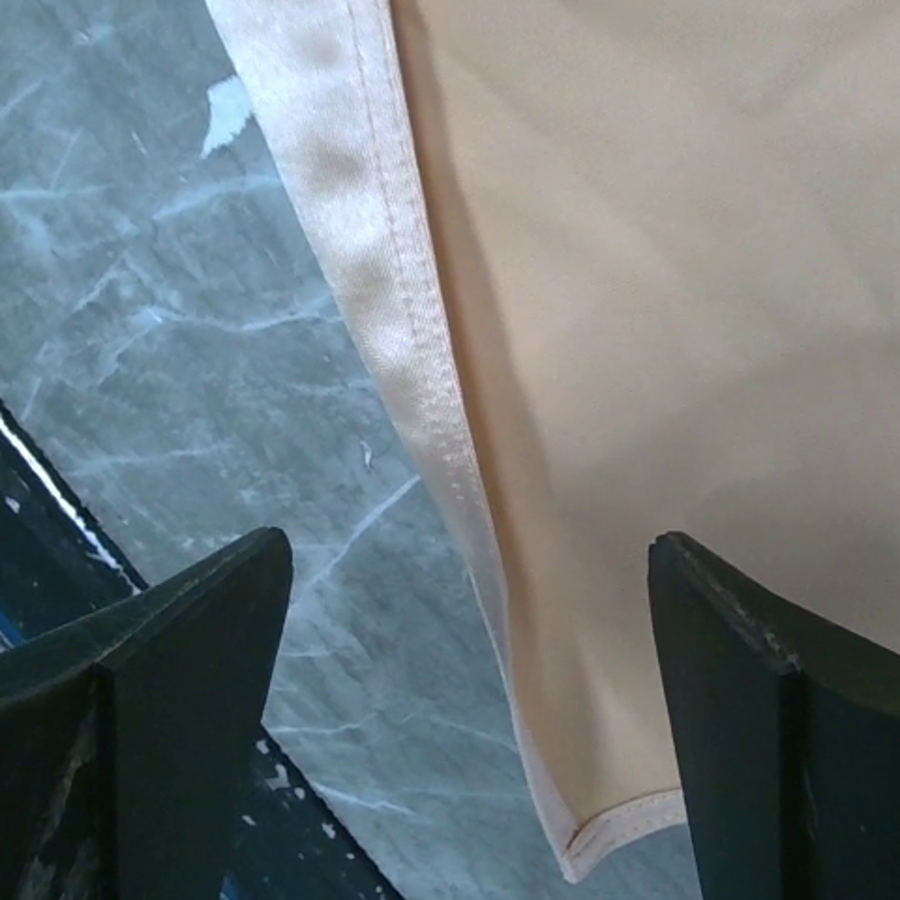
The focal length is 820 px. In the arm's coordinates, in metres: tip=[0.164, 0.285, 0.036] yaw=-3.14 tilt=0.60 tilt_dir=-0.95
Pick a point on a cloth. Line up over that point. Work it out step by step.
Cloth: pixel (803, 270)
Where the gripper would land: (517, 493)
Offset right in the picture ~ 0.050 m
Offset up in the picture ~ 0.050 m
Picture right, in the arm's axes = (cos(yaw), sin(yaw)) = (cos(-3.14), sin(-3.14)) = (-1.000, -0.002)
Picture up, in the arm's axes = (-sin(yaw), cos(yaw)) = (0.002, -1.000)
Move = offset right * picture right + offset up * picture up = 0.050 * (-1.000, -0.002) + 0.050 * (0.002, -1.000) = (-0.050, -0.050) m
Goal = tip + move = (0.164, 0.285) + (-0.050, -0.050) = (0.114, 0.235) m
Length of the move = sqrt((-0.050)**2 + (-0.050)**2) = 0.071 m
Lined up before the move (within 0.02 m)? 0.071 >= 0.02, so no
